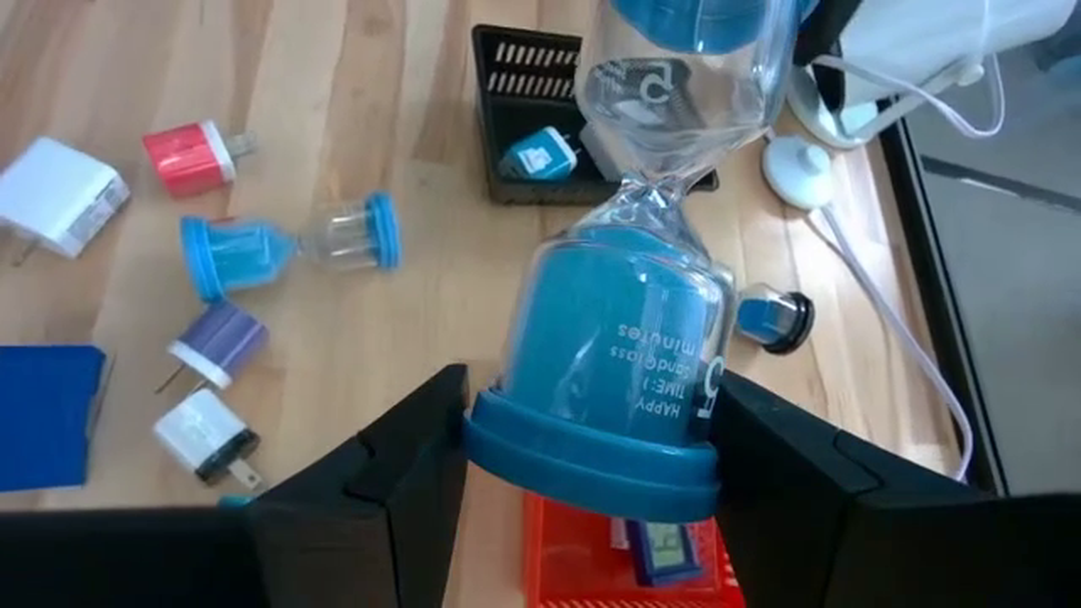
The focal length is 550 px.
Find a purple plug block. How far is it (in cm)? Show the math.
Position in the image: (220, 343)
Endpoints: (196, 369), (246, 311)
Span in the image = √((246 − 196)² + (369 − 311)²) = 77 px
Actual span ≈ 3.4 cm
Distance = focal length × actual span ÷ span in the image = 550 × 3.4 ÷ 77 = 24.3 cm
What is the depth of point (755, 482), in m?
0.08
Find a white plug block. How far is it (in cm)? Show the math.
Position in the image: (65, 191)
Endpoints: (34, 240), (82, 154)
Span in the image = √((82 − 34)² + (240 − 154)²) = 98 px
Actual span ≈ 4.6 cm
Distance = focal length × actual span ÷ span in the image = 550 × 4.6 ÷ 98 = 25.8 cm
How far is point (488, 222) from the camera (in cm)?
35.8
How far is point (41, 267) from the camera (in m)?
0.27
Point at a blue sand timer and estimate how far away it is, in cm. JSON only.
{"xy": [239, 250], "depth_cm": 27.0}
